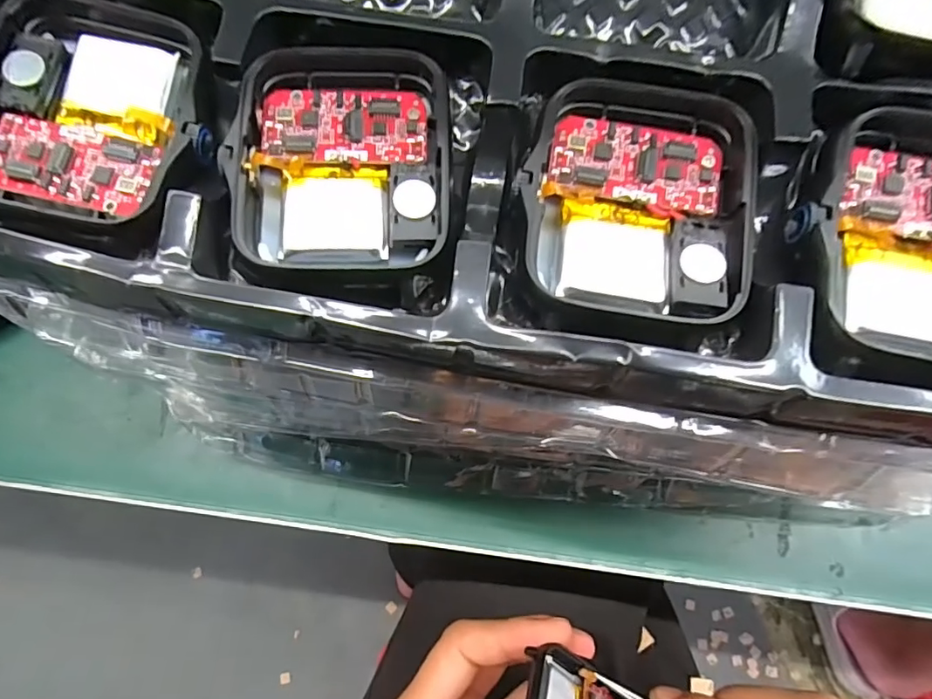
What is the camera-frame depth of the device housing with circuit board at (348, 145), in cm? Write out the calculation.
Edge pixels: (220, 159), (449, 159)
Physical size across the line of sight: about 4.0 cm
Size in pixels = 449 - 220 = 229 px
Focal length: about 510 px
Depth = focal length * physical size / size in pixels = 510 * 4.0 / 229 = 8.9 cm
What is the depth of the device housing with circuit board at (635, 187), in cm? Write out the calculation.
Edge pixels: (635, 83), (635, 315)
Physical size across the line of sight: about 4.0 cm
Size in pixels = 315 - 83 = 232 px
Depth = focal length * physical size / size in pixels = 510 * 4.0 / 232 = 8.8 cm
